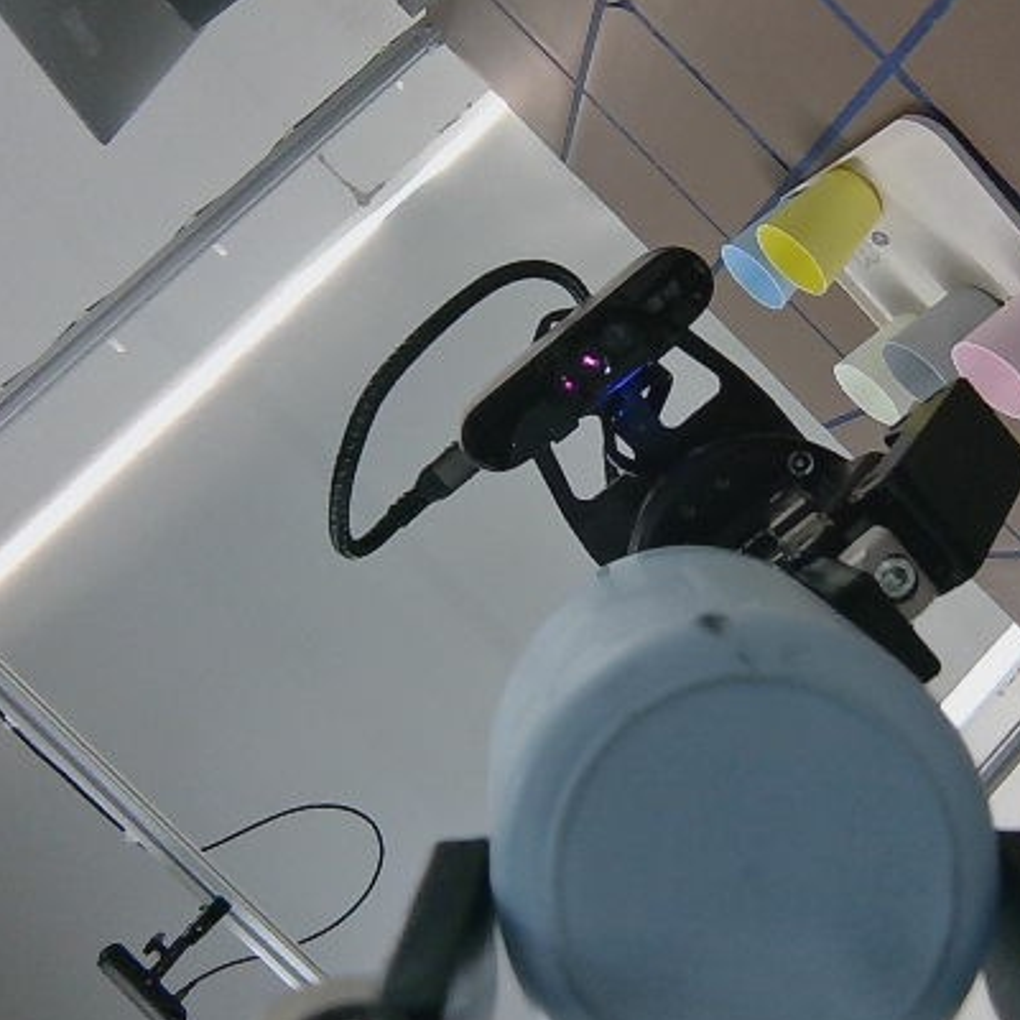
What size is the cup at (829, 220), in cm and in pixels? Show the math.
Real size ≈ 10.3 cm
Edge pixels: (779, 271), (869, 181)
Size in the image = sqrt((869 - 779)^2 + (271 - 181)^2) = 127 px
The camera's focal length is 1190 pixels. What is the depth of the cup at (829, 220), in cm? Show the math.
Distance = focal length * real size / size in the image = 1190 * 10.3 / 127 = 96.5 cm
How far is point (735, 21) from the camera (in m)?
0.93
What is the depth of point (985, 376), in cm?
88.0
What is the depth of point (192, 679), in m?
2.56
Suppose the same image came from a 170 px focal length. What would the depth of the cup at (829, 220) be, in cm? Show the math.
Distance = focal length * real size / size in the image = 170 * 10.3 / 127 = 13.8 cm
